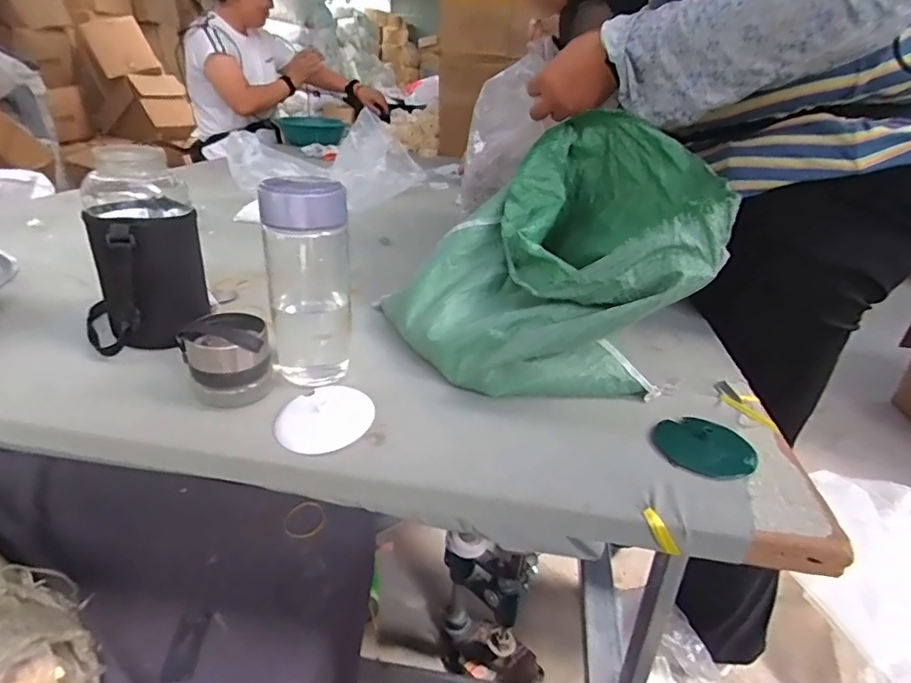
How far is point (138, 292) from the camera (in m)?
0.468
